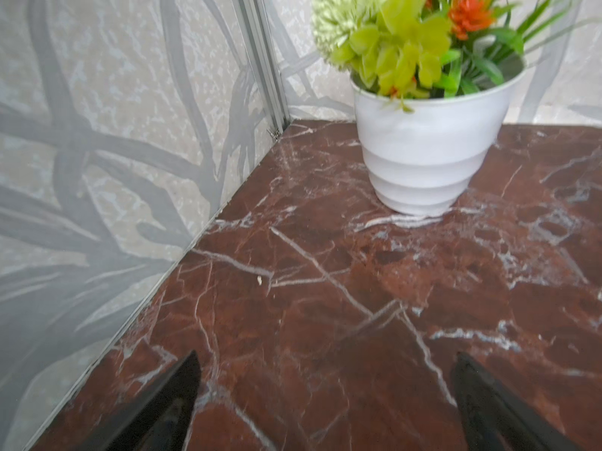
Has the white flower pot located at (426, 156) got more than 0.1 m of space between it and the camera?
yes
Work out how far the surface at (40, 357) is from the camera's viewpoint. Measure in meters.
~0.247 m
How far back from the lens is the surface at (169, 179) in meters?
~0.330 m
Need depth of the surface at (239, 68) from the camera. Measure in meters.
~0.399 m
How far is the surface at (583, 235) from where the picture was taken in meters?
~0.194 m
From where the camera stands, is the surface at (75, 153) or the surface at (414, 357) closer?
the surface at (414, 357)
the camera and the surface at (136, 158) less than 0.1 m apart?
no
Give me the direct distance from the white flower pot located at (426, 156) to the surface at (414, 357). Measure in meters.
~0.135 m
